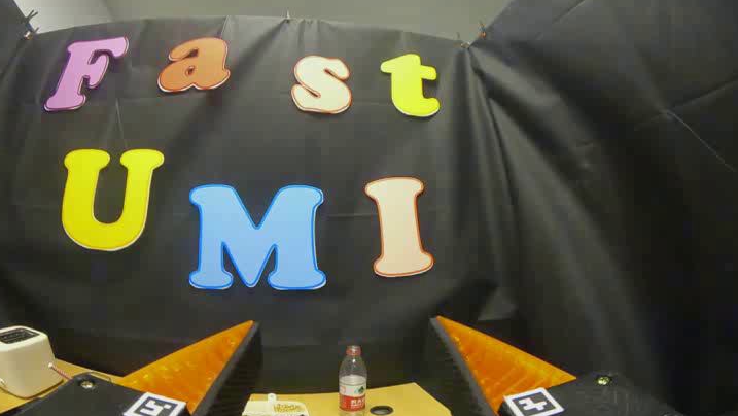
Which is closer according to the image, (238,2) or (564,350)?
(564,350)

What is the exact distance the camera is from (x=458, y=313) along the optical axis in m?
0.88

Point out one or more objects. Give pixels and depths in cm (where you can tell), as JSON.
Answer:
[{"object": "white toaster", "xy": [12, 359]}, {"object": "plastic bottle", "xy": [352, 382], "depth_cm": 62.1}]

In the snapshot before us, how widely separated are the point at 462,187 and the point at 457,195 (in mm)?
34

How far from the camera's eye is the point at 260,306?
2.560ft

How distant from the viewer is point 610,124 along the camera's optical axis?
0.55 m

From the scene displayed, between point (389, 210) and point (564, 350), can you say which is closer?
point (564, 350)

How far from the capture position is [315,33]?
1053mm

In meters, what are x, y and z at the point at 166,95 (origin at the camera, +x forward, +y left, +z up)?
(0.852, 0.644, 0.404)

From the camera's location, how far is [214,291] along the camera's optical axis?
75.7cm

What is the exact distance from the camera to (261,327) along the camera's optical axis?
2.518 ft

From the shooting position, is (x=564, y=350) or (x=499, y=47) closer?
(x=564, y=350)

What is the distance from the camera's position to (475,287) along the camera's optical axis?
913 millimetres

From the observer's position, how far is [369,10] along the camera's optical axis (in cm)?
208.0

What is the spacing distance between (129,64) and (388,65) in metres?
0.94

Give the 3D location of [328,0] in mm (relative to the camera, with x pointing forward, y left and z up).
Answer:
(1990, 264, 1743)

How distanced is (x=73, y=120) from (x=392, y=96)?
3.605 feet

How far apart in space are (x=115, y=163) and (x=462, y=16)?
250.9 cm
